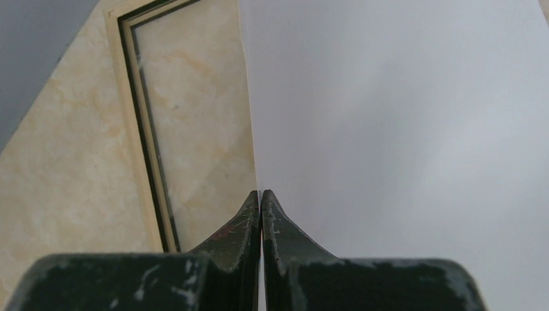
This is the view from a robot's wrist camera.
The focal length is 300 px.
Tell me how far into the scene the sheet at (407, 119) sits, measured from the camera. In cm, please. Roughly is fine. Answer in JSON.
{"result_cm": 24}
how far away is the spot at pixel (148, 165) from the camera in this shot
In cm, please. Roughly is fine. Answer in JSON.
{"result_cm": 29}
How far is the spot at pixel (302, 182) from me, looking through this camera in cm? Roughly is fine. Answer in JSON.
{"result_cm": 26}
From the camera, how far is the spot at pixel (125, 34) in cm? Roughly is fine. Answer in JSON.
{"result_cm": 31}
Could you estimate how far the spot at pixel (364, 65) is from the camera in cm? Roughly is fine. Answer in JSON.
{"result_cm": 25}
